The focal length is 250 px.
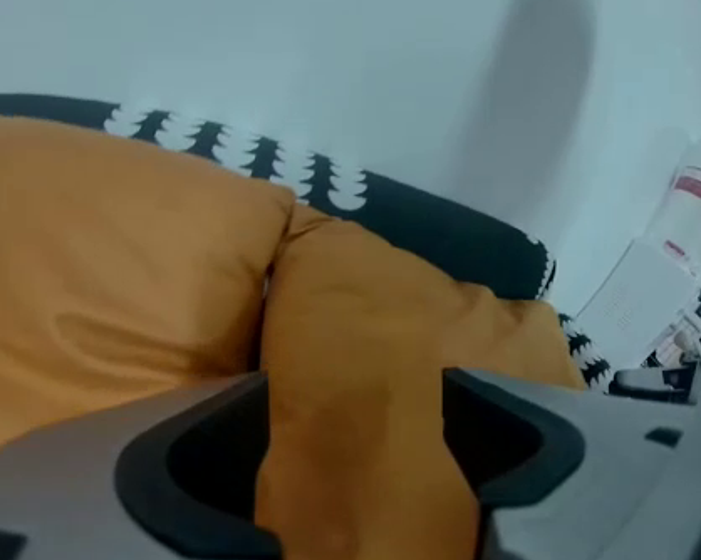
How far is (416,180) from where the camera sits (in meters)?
0.357

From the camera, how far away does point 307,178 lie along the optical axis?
0.893ft

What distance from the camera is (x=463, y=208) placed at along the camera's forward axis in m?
0.380

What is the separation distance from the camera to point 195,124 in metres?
0.230

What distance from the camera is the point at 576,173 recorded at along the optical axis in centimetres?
40.8

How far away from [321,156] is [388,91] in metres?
0.124

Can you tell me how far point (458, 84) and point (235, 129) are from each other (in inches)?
12.01

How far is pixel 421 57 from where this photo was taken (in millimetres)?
248

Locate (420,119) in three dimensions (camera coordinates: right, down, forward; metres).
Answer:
(0.096, -0.220, 0.302)

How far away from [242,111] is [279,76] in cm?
6.2

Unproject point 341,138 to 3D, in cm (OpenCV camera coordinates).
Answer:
(-1.3, -18.5, 30.1)

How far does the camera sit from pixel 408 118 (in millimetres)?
298

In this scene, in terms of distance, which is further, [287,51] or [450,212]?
[450,212]

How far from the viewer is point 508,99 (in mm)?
296

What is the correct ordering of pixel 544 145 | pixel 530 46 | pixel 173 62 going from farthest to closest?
pixel 544 145 > pixel 530 46 > pixel 173 62

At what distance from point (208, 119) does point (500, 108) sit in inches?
16.38

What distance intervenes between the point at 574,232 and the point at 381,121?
0.594m

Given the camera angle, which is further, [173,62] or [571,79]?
[571,79]

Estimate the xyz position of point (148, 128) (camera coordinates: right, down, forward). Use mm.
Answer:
(-217, -154, 200)

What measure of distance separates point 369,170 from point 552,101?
0.359 metres

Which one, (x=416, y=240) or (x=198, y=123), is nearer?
(x=198, y=123)

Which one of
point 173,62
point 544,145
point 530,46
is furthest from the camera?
point 544,145

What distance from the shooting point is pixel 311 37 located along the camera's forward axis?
0.710 feet
